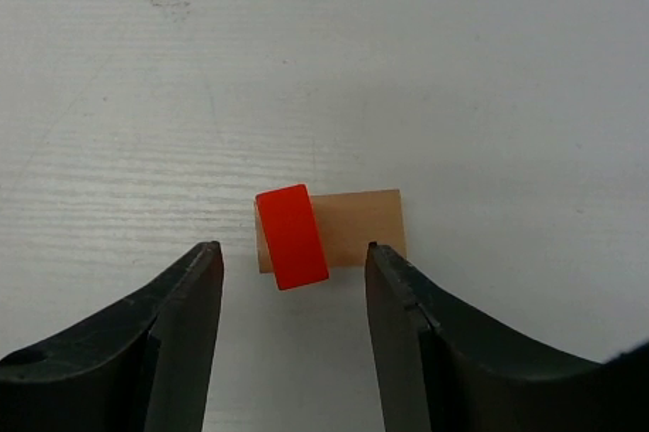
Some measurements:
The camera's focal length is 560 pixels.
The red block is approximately 0.013 m in width.
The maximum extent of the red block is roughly 0.024 m.
